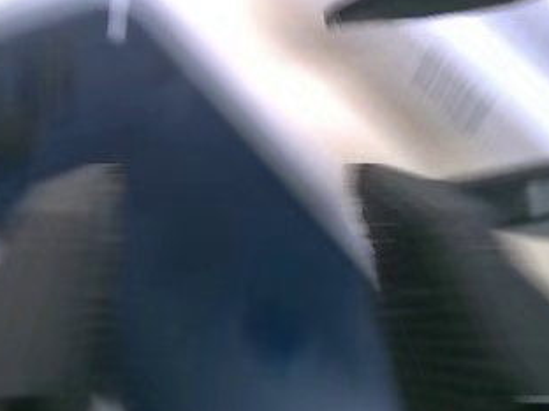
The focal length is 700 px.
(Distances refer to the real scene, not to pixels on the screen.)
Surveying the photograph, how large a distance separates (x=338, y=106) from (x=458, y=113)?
4.2 centimetres

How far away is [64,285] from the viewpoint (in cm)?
7.2

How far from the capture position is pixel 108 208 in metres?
0.09

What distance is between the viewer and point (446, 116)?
24.7 cm

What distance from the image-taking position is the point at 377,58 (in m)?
0.25

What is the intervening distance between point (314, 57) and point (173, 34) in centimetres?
6.0

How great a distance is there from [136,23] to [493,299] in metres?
0.15

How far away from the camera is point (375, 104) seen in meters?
0.25

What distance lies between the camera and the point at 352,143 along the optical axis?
231 mm

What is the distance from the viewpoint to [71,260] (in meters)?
0.07

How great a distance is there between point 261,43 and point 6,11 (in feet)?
0.30

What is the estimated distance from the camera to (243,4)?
0.24 m

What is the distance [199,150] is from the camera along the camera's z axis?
0.18 m

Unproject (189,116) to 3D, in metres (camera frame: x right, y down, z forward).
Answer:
(-0.023, -0.024, 0.186)

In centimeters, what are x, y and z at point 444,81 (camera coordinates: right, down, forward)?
(5.7, -4.3, 24.3)

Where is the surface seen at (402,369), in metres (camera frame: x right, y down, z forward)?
(0.015, 0.019, 0.087)

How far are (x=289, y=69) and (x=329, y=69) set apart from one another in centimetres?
1.8
